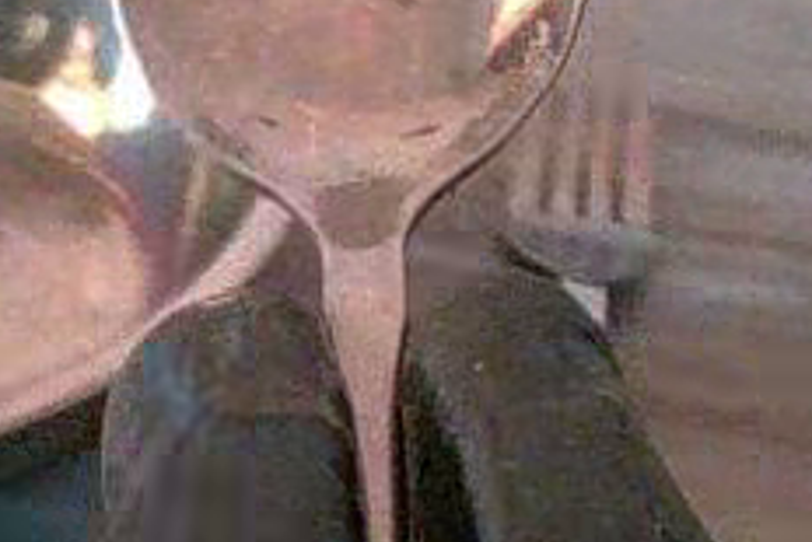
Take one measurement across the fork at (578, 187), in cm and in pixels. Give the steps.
True size ~ 2.2 cm
Edge pixels: (505, 187), (649, 187)
Size in the image = 649 - 505 = 144 px
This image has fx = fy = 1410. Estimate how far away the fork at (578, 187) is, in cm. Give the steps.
Distance = focal length * true size / size in the image = 1410 * 2.2 / 144 = 21.5 cm
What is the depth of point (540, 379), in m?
0.079
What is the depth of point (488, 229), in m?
0.210
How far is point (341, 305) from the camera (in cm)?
11.0
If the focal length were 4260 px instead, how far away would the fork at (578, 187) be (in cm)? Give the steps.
Distance = focal length * true size / size in the image = 4260 * 2.2 / 144 = 65.1 cm
